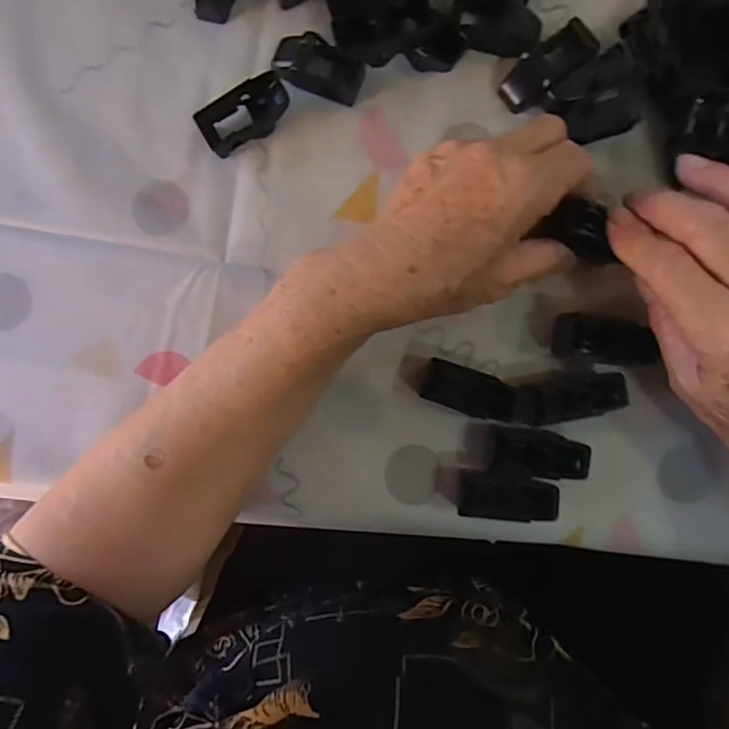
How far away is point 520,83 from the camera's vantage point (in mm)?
288

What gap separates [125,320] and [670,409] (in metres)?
0.300

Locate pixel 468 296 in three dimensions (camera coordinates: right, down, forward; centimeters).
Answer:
(4.8, -3.1, 24.7)

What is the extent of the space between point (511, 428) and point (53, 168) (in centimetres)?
28.9

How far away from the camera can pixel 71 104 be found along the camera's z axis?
0.301 m

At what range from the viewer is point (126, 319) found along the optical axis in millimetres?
298

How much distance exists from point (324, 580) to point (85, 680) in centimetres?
18.4

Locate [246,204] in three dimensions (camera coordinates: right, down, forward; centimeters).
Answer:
(-6.6, -9.0, 29.9)

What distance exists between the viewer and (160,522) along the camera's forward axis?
0.240m

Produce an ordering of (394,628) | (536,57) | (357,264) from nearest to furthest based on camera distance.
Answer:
(357,264)
(536,57)
(394,628)

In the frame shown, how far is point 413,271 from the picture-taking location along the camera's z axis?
0.232 metres

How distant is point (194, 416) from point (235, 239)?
0.366ft

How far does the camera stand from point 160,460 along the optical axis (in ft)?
0.770

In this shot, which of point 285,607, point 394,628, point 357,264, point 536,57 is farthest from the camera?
point 285,607

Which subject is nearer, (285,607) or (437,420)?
(437,420)

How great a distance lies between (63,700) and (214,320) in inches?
7.14

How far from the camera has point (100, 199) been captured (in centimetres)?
29.7

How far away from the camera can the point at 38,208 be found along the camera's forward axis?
0.990ft

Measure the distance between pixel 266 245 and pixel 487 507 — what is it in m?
0.184

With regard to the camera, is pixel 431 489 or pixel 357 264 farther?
pixel 431 489

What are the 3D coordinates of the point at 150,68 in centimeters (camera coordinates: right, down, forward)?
(-12.1, -16.7, 30.1)

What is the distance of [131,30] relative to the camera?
30.0 cm
